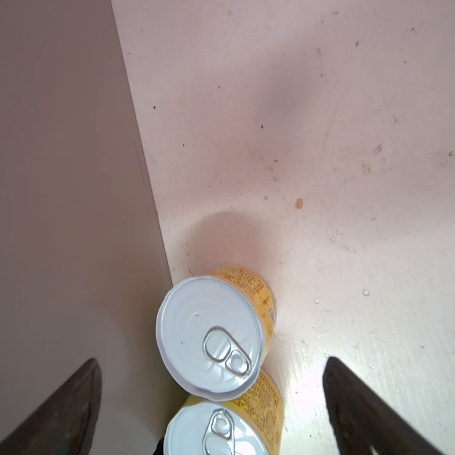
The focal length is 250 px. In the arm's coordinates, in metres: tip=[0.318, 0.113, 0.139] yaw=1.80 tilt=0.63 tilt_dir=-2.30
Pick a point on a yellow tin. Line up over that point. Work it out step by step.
Yellow tin: at (209, 334)
Where the gripper would land: (248, 317)
Error right in the image ≈ -0.025 m
Error up in the image ≈ -0.013 m
Image right, in the arm's axes = (cos(yaw), sin(yaw)) = (cos(1.80), sin(1.80)) = (-0.227, 0.974)
Image up, in the arm's axes = (-sin(yaw), cos(yaw)) = (-0.974, -0.227)
Move = error right × image right + error up × image up = -0.025 × (-0.227, 0.974) + (-0.013) × (-0.974, -0.227) = (0.018, -0.021) m
Target = tip + move = (0.318, 0.113) + (0.018, -0.021) = (0.336, 0.092) m
Length of the move = √(0.018² + (-0.021)²) = 0.028 m
Already lined up (within 0.02 m)? 0.028 ≥ 0.02, so no
